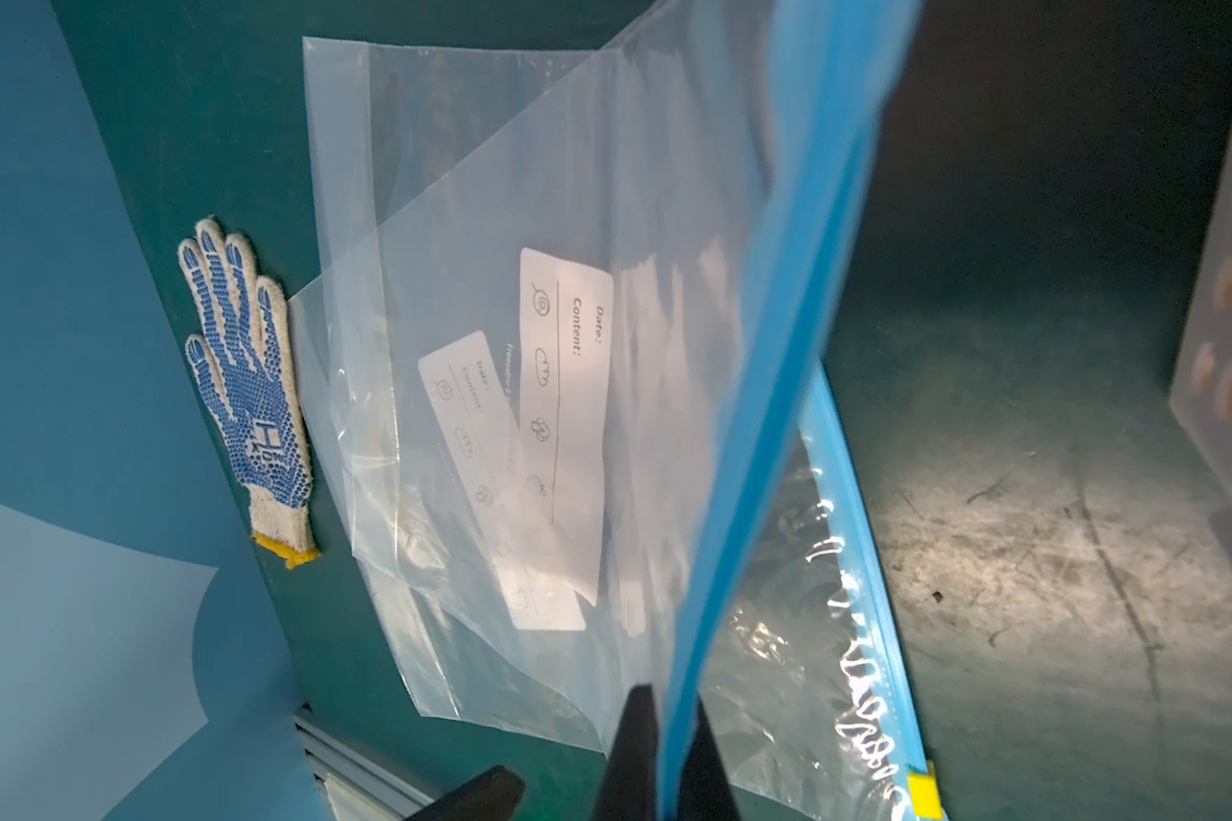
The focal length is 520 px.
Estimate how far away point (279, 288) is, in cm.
30.5
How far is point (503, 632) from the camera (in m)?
0.28
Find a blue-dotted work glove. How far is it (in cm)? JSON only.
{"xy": [239, 358], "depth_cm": 35.7}
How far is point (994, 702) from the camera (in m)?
0.16
